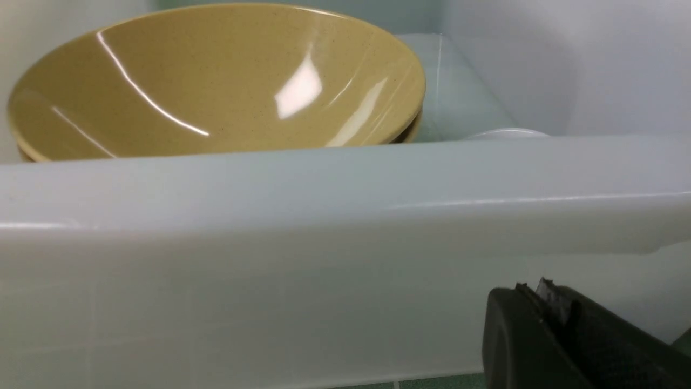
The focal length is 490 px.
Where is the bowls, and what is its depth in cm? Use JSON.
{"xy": [216, 80], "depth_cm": 35.8}
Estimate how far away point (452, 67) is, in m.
0.53
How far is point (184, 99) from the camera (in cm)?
34.7
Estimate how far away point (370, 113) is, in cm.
31.9
